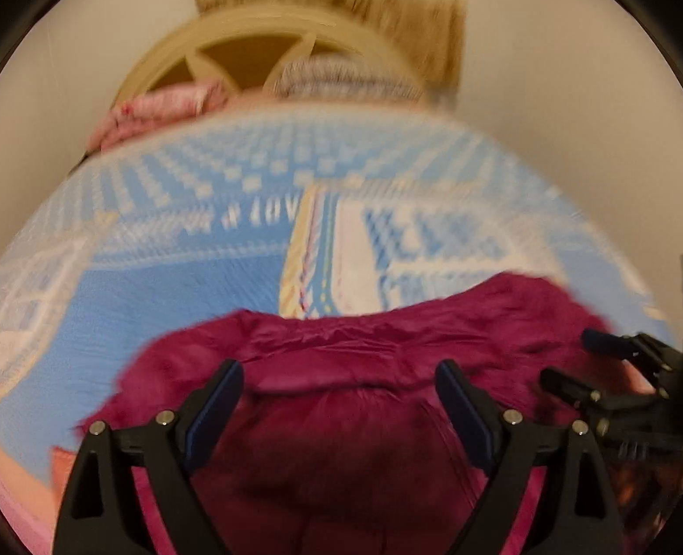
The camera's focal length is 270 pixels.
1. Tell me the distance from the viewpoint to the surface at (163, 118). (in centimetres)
Approximately 64.1 centimetres.
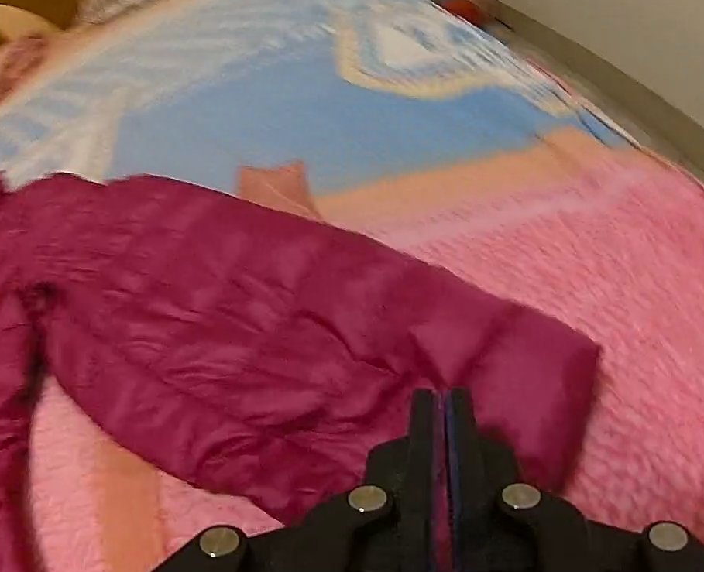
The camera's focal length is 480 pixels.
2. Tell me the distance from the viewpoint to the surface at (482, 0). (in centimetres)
Approximately 162.0 centimetres.
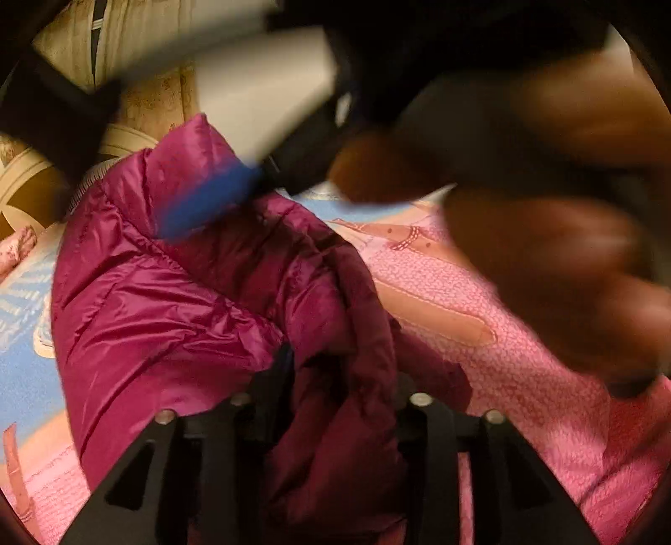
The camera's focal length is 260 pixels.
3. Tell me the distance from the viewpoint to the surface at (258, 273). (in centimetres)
Approximately 14.2 centimetres.
